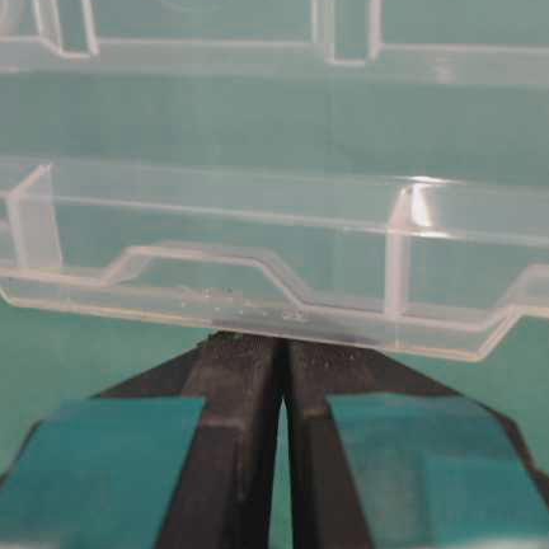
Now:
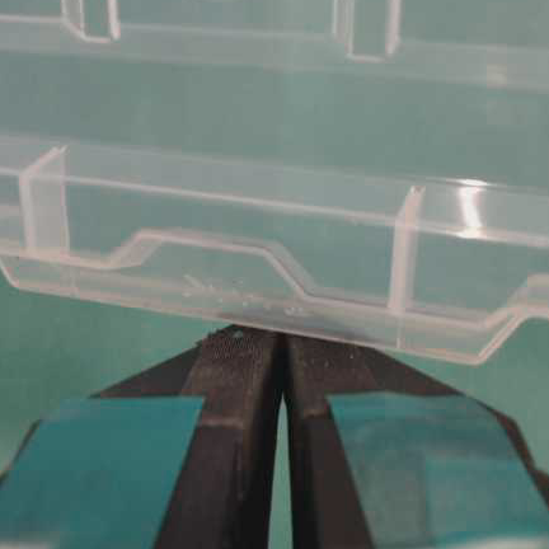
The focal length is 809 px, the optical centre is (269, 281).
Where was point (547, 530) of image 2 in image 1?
on the gripper
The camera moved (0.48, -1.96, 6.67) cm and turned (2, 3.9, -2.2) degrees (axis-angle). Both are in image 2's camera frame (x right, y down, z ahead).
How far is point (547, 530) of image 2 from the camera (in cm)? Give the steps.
In image 1: it moves with the camera, so can't triangulate
Depth ≈ 6.5 cm
